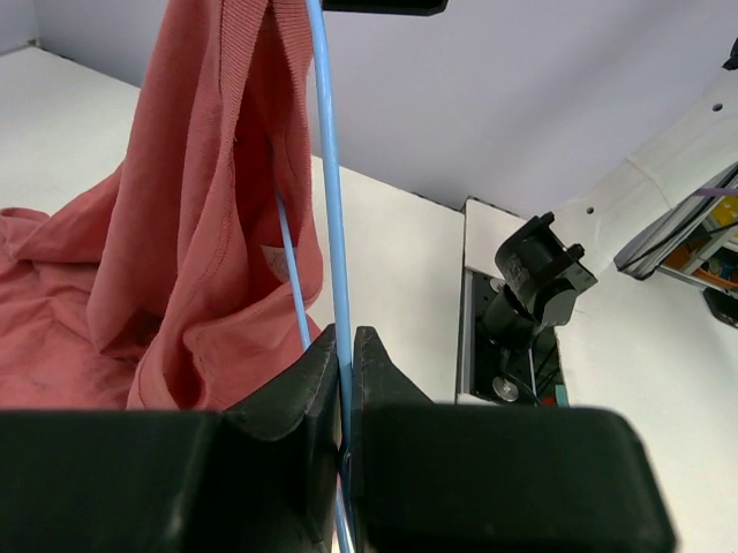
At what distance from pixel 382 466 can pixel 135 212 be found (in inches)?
10.60

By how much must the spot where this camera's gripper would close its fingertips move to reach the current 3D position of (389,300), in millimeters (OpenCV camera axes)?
(34, 2, 369)

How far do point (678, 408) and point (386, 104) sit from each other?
1.840ft

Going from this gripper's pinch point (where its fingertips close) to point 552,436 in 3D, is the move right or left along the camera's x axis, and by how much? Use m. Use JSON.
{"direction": "right", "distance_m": 0.020}

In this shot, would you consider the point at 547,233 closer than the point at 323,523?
No

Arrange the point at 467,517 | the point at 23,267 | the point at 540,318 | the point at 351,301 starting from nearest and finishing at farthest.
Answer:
the point at 467,517 → the point at 23,267 → the point at 540,318 → the point at 351,301

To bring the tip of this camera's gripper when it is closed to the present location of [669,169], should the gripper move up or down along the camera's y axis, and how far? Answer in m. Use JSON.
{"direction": "up", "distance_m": 0.111}

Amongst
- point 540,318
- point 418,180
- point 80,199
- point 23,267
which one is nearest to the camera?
point 80,199

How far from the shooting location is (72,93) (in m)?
0.611

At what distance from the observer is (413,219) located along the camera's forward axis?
2.152 ft

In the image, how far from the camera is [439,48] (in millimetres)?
614

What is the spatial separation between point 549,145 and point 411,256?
28.7cm

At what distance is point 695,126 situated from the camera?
14.15 inches

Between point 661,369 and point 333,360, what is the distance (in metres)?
0.622

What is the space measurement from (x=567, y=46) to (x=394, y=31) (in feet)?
0.749

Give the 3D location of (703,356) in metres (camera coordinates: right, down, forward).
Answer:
(0.483, 0.105, 0.634)

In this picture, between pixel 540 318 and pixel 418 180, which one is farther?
pixel 418 180

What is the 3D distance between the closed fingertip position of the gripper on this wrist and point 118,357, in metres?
0.268

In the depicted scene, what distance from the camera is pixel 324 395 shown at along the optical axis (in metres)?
0.087

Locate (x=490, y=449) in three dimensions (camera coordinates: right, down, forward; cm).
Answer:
(0.9, 1.2, 3.3)

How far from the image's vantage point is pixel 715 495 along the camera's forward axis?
0.457 m

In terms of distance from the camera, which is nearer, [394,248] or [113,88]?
[394,248]

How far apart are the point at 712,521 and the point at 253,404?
543 millimetres

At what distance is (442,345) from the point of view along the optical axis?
0.495 meters

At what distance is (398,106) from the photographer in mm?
672

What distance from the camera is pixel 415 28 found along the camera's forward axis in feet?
1.976

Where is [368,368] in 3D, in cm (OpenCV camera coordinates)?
(0.1, 1.9, 10.3)
